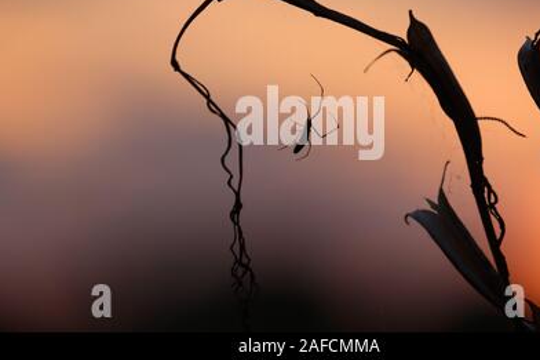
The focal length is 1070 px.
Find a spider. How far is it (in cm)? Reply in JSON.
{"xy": [309, 128], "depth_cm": 26.7}
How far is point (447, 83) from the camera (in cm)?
25.3
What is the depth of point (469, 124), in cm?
25.5
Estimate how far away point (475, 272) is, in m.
0.270
